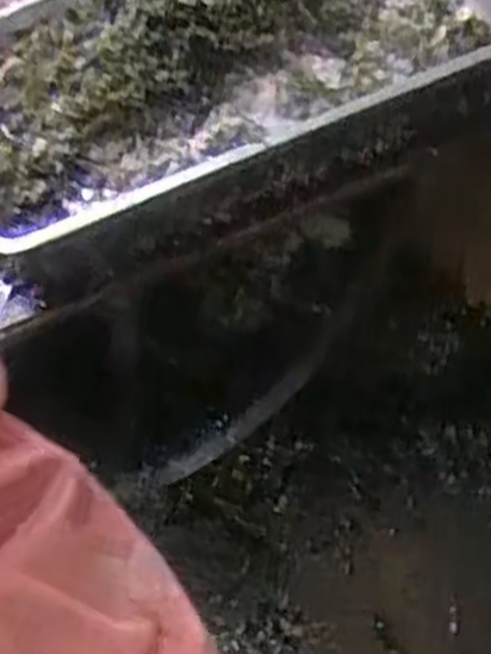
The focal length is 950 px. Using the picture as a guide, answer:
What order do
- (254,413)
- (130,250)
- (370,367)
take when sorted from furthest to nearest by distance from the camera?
(370,367), (254,413), (130,250)

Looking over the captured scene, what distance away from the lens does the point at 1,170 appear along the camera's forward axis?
69.3 cm

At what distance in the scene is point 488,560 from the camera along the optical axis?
62.7 centimetres

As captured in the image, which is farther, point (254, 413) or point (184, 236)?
point (254, 413)

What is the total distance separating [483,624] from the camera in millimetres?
595

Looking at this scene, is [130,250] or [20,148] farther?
[20,148]

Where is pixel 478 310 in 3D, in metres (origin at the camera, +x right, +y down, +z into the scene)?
(0.180, -0.012, 0.738)

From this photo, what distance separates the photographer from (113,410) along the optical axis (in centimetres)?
67.8

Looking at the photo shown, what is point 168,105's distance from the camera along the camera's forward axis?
702 mm

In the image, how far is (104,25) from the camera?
74.6 centimetres

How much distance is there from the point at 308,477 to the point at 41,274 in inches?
9.07

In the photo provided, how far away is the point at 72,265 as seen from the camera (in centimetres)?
61.3

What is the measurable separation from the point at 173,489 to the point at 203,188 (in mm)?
203

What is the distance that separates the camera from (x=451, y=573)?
0.620m

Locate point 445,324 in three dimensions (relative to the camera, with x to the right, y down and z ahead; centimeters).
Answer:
(15.5, -0.1, 74.2)

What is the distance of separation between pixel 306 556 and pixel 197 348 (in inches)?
6.36

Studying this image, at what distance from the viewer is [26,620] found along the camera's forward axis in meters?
0.315

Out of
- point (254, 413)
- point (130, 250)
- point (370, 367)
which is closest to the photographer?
point (130, 250)

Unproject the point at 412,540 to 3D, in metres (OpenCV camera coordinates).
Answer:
(0.113, 0.144, 0.636)

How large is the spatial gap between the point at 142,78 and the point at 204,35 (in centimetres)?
5.6

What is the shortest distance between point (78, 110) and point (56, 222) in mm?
125

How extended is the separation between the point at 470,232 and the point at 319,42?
0.588 ft

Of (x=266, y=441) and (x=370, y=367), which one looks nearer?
(x=266, y=441)
